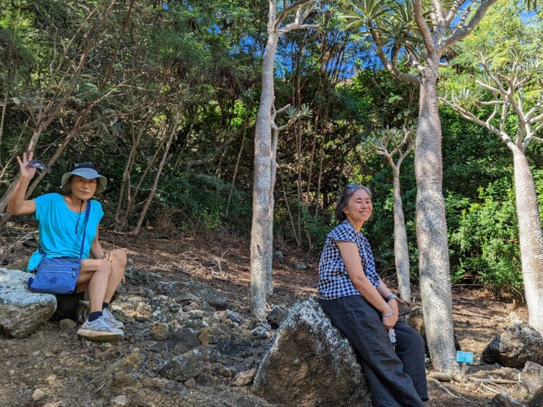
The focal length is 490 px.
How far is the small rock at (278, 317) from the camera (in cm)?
503.1
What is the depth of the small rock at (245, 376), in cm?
296.1
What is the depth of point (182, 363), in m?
2.912
